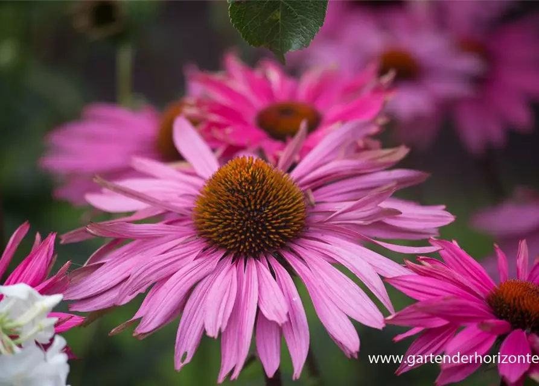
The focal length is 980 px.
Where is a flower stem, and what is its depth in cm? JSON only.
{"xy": [124, 74], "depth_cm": 46.3}
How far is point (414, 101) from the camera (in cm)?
44.7
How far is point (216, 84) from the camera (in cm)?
36.6
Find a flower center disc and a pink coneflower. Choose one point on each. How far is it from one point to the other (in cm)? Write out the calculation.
Flower center disc: pixel (250, 208), depth: about 29.7 cm
Pink coneflower: pixel (255, 243), depth: about 29.0 cm
Gap across the image: about 1.1 cm
Depth gap = 29.7 - 29.0 = 0.7 cm
Distance = sqrt(gap across the image^2 + depth gap^2) = sqrt(1.1^2 + 0.7^2) = 1.3 cm
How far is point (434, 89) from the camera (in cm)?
46.3
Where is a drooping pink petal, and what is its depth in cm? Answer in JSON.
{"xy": [295, 319], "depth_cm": 26.3}
